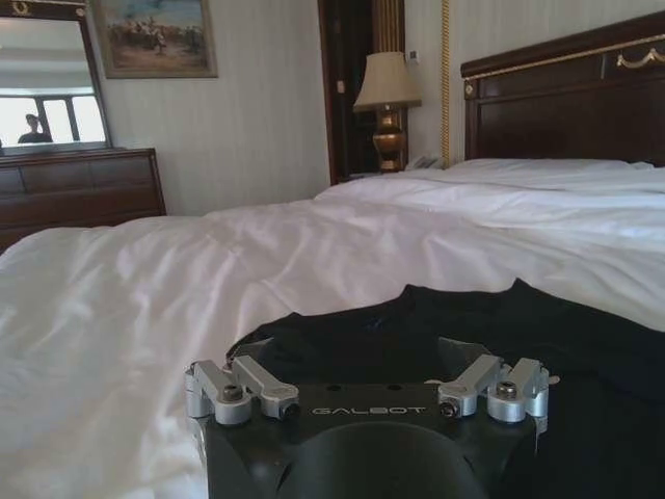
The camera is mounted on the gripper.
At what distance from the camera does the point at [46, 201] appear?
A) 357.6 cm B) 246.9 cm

B) 246.9 cm

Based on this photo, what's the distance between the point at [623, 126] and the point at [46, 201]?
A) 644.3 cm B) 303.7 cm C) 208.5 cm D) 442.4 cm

B) 303.7 cm

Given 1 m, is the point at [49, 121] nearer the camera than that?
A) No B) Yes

A) No

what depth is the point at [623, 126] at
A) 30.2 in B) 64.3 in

B) 64.3 in

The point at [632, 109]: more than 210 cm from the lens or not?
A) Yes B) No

B) No

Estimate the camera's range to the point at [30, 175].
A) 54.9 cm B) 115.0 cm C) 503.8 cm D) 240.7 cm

D) 240.7 cm

